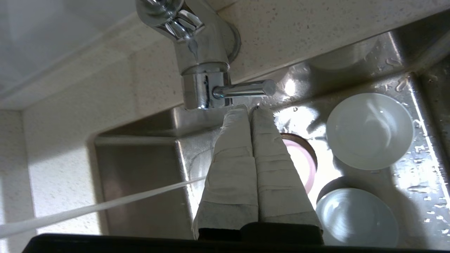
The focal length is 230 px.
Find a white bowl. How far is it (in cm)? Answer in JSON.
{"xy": [369, 123], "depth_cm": 37.8}
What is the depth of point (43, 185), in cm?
41.4
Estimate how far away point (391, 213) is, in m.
0.363
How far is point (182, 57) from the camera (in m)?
0.207
